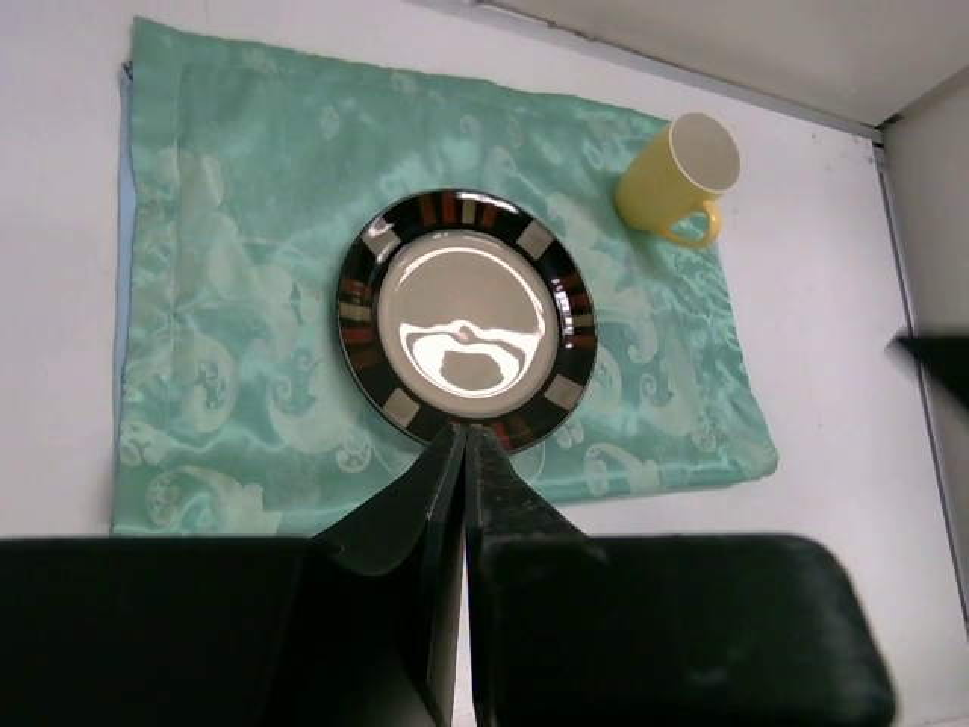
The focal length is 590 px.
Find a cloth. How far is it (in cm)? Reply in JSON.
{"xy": [270, 150], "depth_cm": 45.9}
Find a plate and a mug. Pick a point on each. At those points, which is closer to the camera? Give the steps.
Plate: pixel (465, 317), depth: about 49.3 cm
Mug: pixel (688, 165), depth: about 54.7 cm
Comparison: 49.3 < 54.7
Closer: plate
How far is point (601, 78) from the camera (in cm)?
62.3
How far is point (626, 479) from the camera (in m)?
0.512
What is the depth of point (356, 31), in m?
0.522
